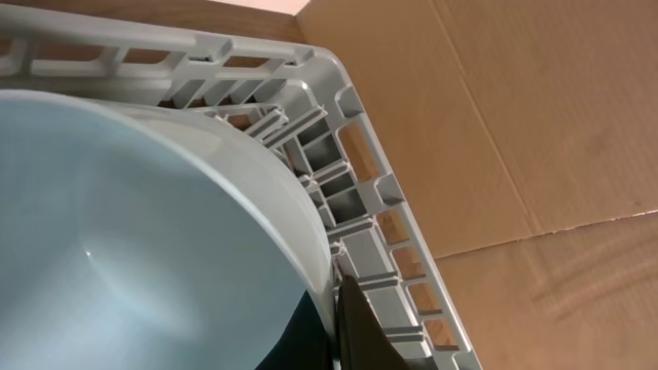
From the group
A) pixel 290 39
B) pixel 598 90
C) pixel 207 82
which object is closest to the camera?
pixel 207 82

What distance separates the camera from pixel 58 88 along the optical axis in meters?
0.179

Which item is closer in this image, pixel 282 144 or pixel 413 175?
pixel 282 144

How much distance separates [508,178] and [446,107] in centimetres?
11.0

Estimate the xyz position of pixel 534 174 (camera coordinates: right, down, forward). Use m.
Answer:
(0.235, -0.010, 0.373)

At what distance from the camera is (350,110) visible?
0.330 m

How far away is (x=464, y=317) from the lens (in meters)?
0.470

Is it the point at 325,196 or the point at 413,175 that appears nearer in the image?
the point at 325,196

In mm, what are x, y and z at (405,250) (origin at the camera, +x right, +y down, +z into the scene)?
(79, 67, 333)

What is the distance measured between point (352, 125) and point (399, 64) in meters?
0.140

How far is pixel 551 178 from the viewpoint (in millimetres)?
365

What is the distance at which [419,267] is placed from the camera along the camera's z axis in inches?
13.05

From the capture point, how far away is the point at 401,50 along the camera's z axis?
0.412 m

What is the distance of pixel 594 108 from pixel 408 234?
0.734 feet

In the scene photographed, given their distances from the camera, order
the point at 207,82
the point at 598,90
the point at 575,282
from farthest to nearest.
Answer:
1. the point at 575,282
2. the point at 598,90
3. the point at 207,82

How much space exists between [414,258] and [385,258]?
2.9 cm

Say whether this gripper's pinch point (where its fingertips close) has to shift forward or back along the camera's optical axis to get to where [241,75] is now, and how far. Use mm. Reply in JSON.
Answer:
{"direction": "forward", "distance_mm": 174}

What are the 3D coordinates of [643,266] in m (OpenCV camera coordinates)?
(0.332, 0.087, 0.346)

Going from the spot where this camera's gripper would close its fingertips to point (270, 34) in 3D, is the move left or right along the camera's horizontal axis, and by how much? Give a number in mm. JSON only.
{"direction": "left", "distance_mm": 73}

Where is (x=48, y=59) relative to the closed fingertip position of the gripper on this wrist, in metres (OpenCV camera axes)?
(-0.144, -0.099, 0.077)

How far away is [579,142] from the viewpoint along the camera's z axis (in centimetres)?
34.2

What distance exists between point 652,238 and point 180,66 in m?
0.460

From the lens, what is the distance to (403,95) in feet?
1.396

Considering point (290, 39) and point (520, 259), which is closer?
point (520, 259)

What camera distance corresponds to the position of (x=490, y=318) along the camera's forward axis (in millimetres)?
451

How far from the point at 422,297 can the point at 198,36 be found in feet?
0.987

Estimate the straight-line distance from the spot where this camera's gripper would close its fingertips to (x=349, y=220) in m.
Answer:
0.258
